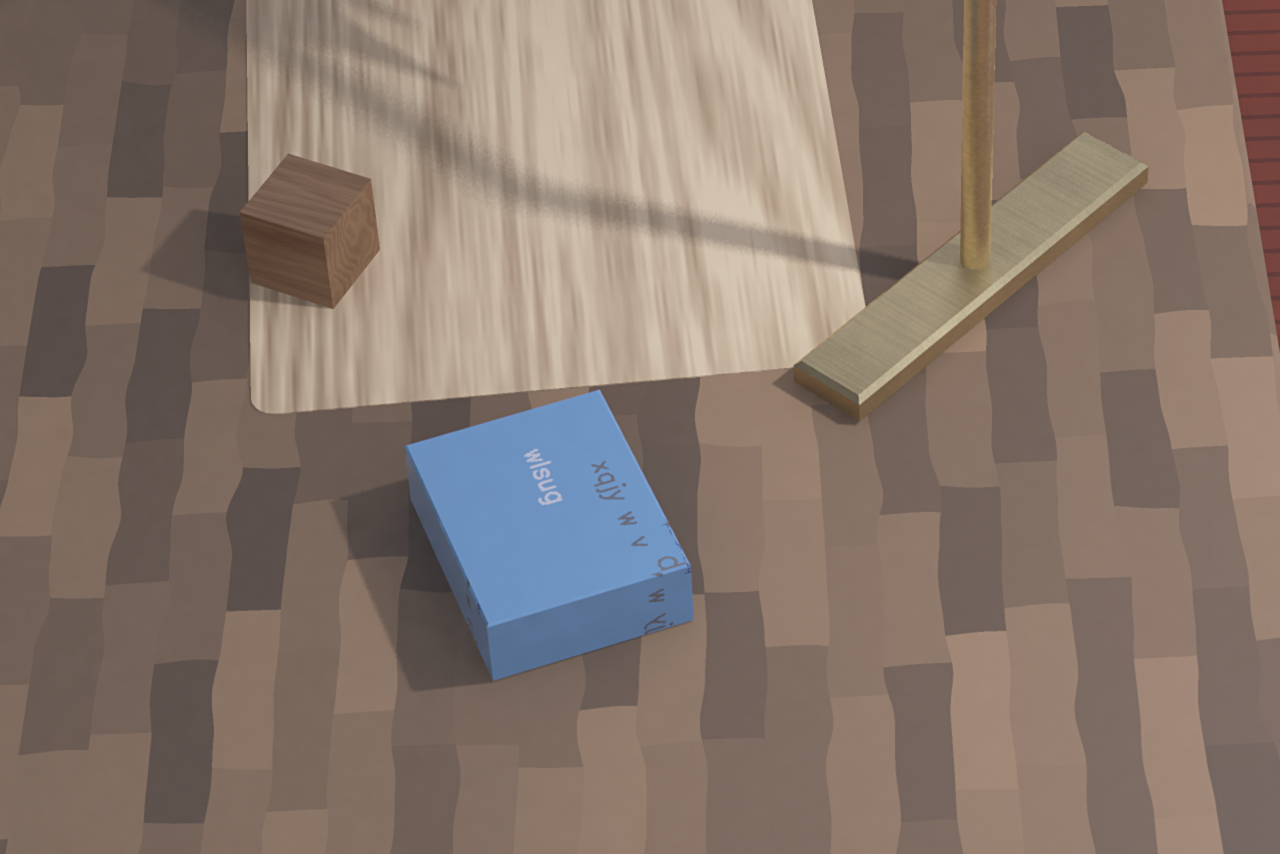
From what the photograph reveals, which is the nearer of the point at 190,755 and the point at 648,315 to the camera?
the point at 190,755

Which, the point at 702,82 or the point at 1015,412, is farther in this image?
the point at 702,82

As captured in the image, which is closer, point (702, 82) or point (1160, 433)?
point (1160, 433)

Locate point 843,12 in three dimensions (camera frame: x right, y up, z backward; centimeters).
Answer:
(7.8, 15.9, -148.9)

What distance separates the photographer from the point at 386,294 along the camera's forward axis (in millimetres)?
1389

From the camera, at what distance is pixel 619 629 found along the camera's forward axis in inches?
49.68

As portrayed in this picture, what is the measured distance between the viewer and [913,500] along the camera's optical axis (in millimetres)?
1306

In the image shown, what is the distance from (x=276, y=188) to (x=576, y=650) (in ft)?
0.738

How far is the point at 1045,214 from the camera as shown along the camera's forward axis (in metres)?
1.385

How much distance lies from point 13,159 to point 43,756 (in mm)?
295

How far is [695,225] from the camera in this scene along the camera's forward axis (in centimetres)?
140.7

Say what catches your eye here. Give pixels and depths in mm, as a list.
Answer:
- box [548, 534]: 1265 mm

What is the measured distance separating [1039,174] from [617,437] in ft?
0.680

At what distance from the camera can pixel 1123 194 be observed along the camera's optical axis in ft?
4.591

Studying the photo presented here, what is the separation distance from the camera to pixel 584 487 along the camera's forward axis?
1279mm

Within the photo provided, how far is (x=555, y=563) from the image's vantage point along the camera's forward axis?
4.120 ft

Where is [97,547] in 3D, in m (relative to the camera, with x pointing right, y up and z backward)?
(-0.183, -0.041, -1.308)

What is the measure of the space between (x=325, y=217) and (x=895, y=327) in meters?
0.204
